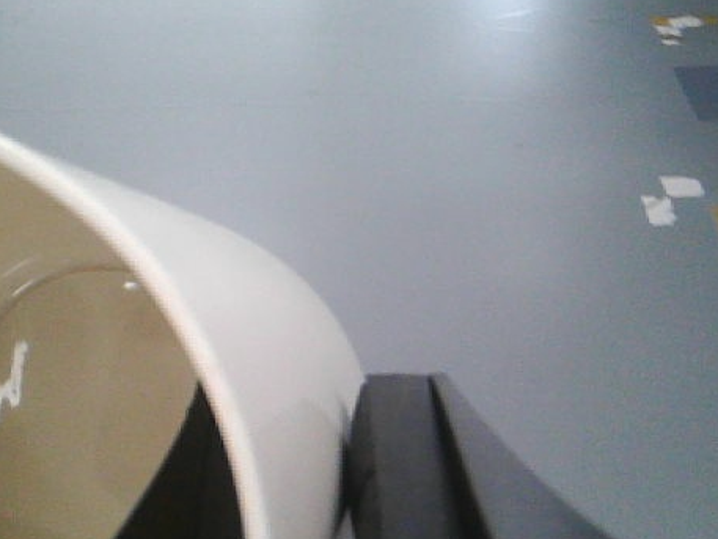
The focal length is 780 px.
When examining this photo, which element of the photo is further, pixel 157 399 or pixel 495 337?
pixel 495 337

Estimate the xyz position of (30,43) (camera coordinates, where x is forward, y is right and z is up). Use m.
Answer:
(1.838, -0.796, 0.550)

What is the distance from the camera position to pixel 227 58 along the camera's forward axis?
1.759 metres

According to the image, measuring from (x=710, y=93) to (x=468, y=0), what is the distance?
22.53 inches

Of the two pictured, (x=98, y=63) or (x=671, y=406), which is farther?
(x=98, y=63)

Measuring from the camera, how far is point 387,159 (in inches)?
60.66

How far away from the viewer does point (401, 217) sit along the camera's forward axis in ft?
4.772

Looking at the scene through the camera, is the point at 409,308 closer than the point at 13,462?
No

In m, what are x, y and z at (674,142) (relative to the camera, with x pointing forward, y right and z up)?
(1.521, 0.604, 0.246)

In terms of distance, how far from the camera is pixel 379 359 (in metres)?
1.283

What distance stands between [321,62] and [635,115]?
673 millimetres

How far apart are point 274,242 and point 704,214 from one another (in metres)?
0.769

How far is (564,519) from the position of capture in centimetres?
8.7

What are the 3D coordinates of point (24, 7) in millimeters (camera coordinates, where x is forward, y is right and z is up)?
(1926, -853, 670)

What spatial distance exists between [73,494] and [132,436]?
1.8 centimetres

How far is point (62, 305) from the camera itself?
0.179 metres

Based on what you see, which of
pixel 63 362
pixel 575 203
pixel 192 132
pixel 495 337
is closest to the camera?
pixel 63 362

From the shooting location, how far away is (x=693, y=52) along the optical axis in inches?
65.80

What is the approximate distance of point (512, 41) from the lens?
1730 millimetres

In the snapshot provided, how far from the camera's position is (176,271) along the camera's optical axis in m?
0.092

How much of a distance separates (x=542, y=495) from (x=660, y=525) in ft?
3.719

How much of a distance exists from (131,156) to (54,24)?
54.1 centimetres

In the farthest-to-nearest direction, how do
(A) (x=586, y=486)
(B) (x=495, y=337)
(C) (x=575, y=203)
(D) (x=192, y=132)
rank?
(D) (x=192, y=132)
(C) (x=575, y=203)
(B) (x=495, y=337)
(A) (x=586, y=486)
